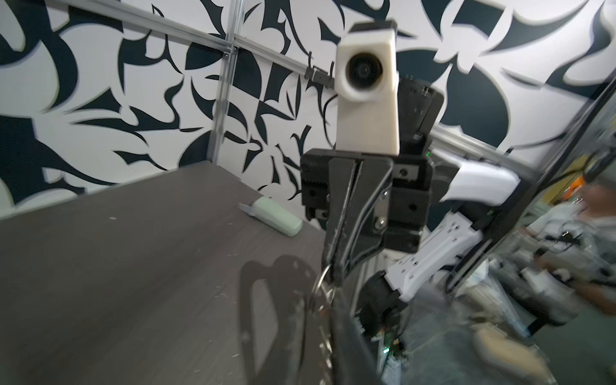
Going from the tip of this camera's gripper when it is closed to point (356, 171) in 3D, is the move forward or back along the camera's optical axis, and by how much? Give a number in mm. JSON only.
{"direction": "forward", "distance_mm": 53}

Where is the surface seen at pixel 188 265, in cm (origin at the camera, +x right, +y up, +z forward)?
(-29.2, -17.4, 49.3)

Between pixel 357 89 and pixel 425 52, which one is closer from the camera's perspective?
pixel 357 89

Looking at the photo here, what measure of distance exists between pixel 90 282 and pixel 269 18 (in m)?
0.799

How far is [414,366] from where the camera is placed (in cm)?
48.6

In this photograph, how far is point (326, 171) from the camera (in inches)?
6.65

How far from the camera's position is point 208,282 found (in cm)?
47.6

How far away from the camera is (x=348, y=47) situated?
125 mm

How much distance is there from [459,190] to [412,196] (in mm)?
180

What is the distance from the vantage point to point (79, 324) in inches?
13.54

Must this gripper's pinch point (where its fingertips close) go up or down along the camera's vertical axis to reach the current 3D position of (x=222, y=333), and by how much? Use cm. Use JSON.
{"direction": "down", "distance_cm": 21.3}

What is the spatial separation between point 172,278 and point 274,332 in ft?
0.784

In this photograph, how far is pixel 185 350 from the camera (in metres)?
0.366

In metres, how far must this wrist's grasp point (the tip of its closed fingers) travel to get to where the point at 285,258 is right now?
0.547

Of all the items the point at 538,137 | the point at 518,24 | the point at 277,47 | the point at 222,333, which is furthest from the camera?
the point at 277,47

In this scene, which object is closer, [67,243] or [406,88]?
[406,88]

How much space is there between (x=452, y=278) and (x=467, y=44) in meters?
0.655

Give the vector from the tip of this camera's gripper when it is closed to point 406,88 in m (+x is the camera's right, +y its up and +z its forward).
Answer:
(0.083, 0.132, 0.102)

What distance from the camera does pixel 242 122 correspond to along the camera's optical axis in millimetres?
863

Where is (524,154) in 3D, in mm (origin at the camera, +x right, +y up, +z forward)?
(559, 73, 578)

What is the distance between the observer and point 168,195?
65.1cm

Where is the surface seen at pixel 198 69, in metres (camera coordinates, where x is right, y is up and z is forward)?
(-0.395, 0.359, 0.721)

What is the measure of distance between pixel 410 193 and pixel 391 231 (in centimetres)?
3.1

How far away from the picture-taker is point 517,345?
590 millimetres

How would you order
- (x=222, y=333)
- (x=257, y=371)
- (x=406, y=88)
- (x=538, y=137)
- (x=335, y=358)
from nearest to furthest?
(x=335, y=358) < (x=406, y=88) < (x=257, y=371) < (x=222, y=333) < (x=538, y=137)

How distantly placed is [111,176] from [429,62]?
3.110 ft

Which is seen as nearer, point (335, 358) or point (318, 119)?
point (335, 358)
